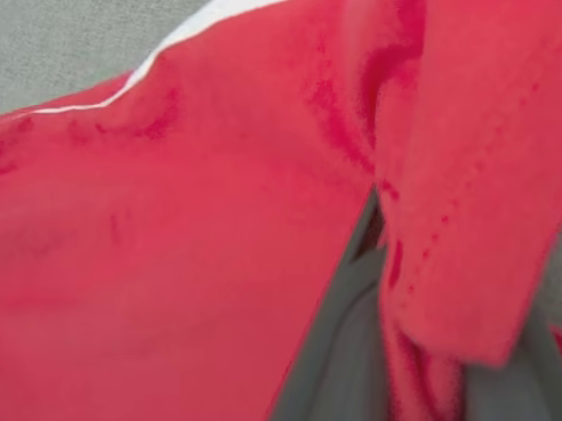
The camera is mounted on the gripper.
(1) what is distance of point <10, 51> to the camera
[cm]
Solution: approximately 34.1 centimeters
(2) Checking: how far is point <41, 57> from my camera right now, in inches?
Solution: approximately 12.4 inches
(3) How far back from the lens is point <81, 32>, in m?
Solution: approximately 0.296 meters
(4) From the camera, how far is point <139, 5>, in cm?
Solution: approximately 27.1 centimeters
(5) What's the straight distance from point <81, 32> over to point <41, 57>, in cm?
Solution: approximately 3.1 centimeters
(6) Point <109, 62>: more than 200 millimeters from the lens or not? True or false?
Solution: true
